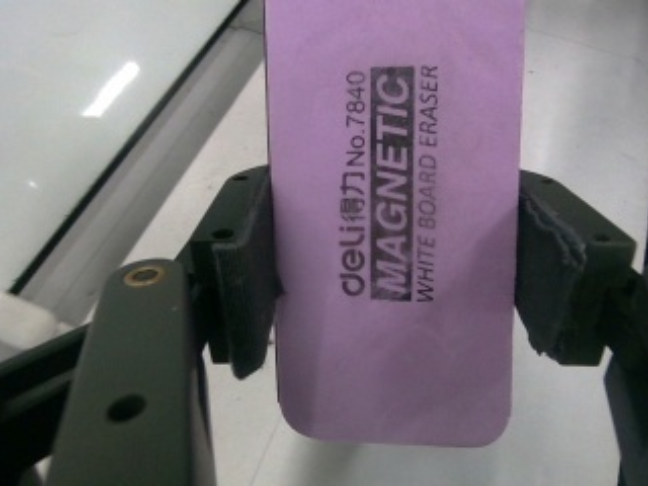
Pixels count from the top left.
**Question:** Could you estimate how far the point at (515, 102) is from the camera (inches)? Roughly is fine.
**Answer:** 3

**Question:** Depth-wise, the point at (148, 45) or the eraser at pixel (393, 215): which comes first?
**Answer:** eraser at pixel (393, 215)

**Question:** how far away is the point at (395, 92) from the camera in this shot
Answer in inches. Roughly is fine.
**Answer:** 3

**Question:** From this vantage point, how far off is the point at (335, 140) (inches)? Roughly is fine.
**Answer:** 4

